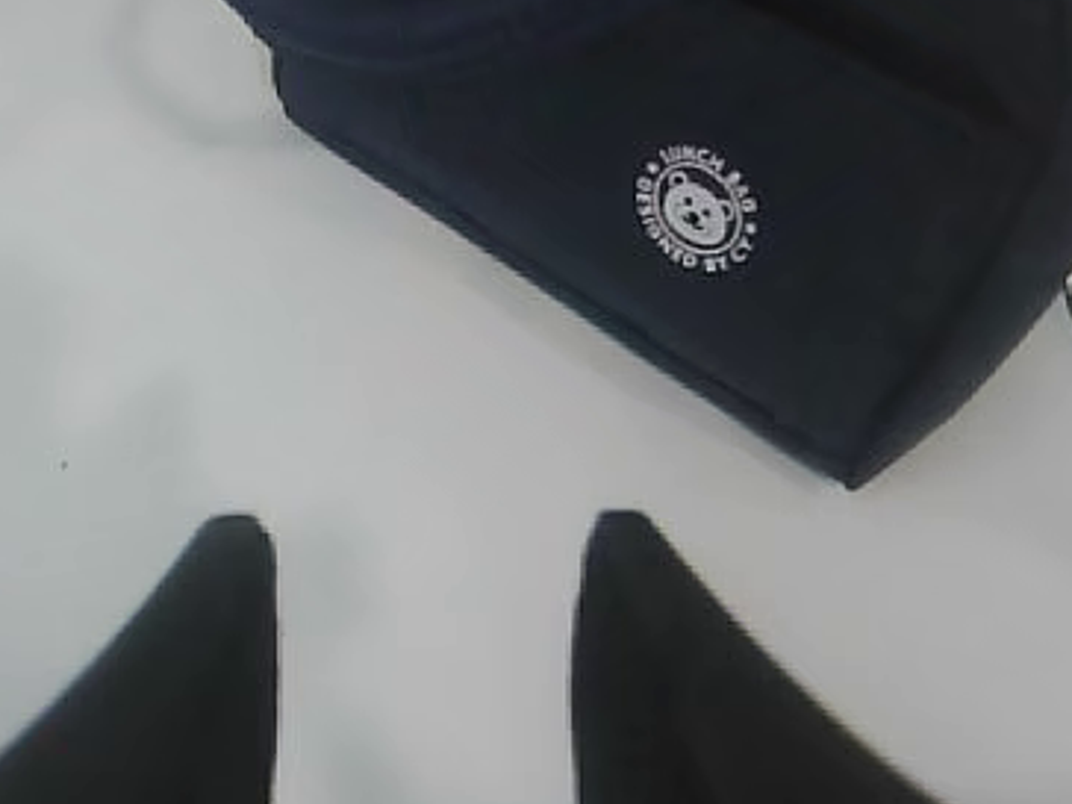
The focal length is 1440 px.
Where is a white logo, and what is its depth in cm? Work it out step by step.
Location: (696, 201)
Edge pixels: (650, 161), (746, 257)
Size in the image = √((746 − 650)² + (257 − 161)²) = 136 px
Physical size ≈ 3.6 cm
Distance = focal length × physical size / size in the image = 1440 × 3.6 / 136 = 38.1 cm
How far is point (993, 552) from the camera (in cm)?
40.3
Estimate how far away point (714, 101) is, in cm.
35.7
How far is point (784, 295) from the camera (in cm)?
38.5
